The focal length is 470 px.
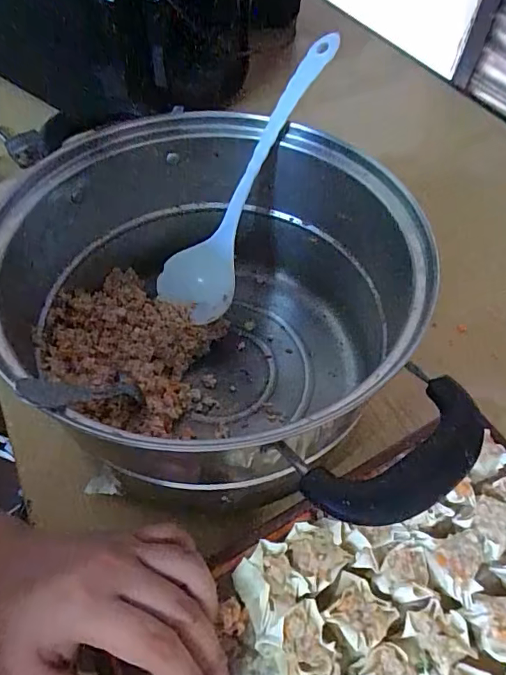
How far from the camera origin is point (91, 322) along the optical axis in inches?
14.18

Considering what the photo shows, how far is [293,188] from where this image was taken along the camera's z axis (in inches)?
14.53

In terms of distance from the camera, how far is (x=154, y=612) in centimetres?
23.5

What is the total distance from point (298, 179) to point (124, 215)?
139mm

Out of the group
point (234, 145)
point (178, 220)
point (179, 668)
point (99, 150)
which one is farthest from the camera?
point (178, 220)

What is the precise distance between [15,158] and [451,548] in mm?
564

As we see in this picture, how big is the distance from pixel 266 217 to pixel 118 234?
12.3 cm

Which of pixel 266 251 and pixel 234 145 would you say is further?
pixel 266 251

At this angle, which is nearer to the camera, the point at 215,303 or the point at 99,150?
the point at 99,150

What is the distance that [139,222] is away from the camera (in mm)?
391

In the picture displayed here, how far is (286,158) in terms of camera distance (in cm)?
35.2

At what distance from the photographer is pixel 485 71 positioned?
47.11 inches

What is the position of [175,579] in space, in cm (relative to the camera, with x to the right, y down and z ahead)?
(-4.1, 12.8, 25.3)

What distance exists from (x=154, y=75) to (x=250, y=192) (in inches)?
10.73

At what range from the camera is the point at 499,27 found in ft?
3.512

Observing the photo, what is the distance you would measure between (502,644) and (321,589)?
0.322ft

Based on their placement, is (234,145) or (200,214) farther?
(200,214)

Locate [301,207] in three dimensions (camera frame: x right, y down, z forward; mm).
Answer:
(39, -104, 379)

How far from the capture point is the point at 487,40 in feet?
3.799

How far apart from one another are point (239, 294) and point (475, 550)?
272 millimetres

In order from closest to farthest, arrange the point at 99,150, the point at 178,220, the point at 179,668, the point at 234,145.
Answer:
the point at 179,668, the point at 99,150, the point at 234,145, the point at 178,220

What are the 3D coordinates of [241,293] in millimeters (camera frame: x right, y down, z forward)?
(-11, -41, 441)

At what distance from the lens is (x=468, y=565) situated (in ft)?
0.897
